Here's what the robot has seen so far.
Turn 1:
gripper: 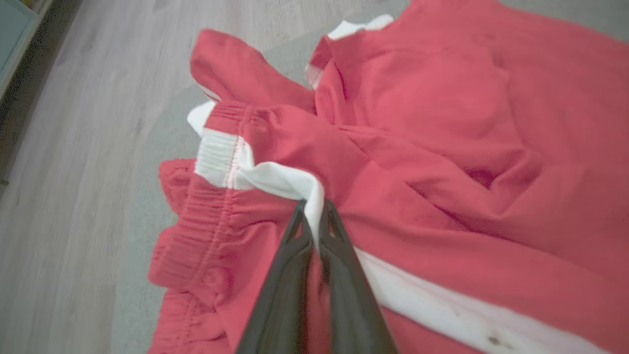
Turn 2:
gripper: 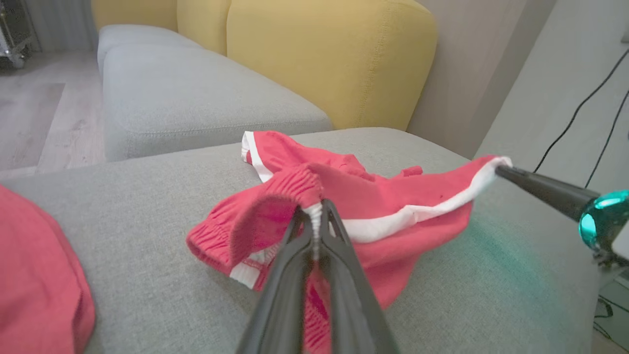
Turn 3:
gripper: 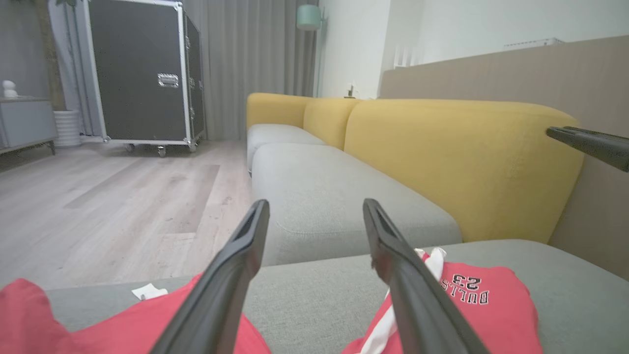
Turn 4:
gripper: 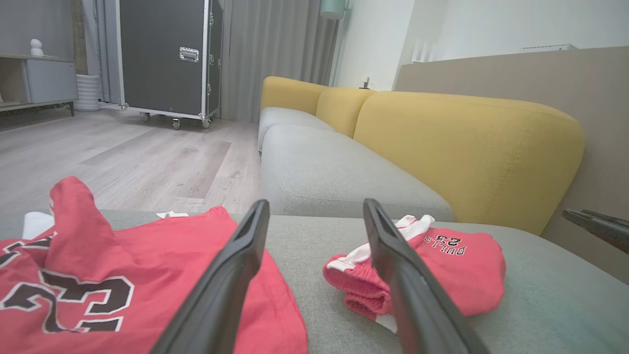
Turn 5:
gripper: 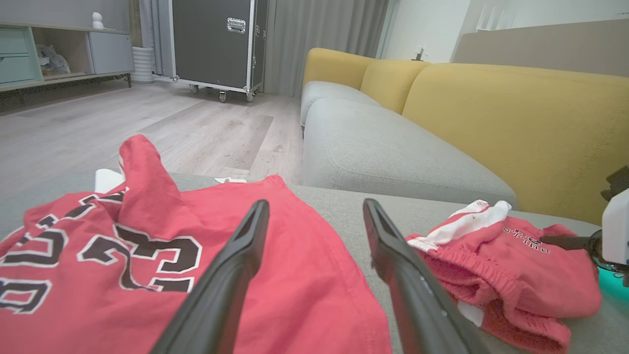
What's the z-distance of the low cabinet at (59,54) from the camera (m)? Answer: 1.708 metres.
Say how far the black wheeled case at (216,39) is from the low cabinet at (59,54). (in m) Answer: 1.185 metres.
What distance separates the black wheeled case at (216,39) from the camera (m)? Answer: 2.091 metres.
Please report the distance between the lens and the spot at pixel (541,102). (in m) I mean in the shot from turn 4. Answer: 0.843 metres.
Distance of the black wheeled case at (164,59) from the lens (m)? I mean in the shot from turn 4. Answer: 2.033 metres.
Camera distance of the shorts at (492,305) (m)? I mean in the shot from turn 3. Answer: 0.287 metres.
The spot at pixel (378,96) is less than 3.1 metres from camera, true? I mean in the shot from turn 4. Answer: Yes.
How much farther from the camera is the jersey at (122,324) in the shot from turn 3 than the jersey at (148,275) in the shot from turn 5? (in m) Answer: 0.078 metres.
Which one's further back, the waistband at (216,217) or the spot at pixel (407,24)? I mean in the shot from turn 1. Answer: The spot at pixel (407,24).
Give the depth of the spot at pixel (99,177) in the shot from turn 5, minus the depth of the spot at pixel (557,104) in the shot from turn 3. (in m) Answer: -0.486 metres.
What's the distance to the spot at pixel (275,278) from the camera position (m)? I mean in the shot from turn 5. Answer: 0.192 metres.
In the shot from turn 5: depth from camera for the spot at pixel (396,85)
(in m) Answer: 1.640 metres.
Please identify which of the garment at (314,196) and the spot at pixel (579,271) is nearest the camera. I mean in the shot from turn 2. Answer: The garment at (314,196).
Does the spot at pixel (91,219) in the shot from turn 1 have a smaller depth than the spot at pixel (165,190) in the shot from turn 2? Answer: No.
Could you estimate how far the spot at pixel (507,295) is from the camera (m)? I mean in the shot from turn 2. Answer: 0.232 metres.
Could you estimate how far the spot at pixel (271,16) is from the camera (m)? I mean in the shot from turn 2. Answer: 0.968 metres.
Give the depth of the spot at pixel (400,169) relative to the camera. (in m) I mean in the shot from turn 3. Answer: 1.036 metres.
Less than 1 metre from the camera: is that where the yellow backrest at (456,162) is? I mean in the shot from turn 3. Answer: Yes.
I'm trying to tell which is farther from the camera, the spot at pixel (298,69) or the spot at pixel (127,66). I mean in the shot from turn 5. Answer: The spot at pixel (298,69).
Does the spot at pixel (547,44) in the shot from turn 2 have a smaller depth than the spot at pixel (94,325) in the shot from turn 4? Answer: No.
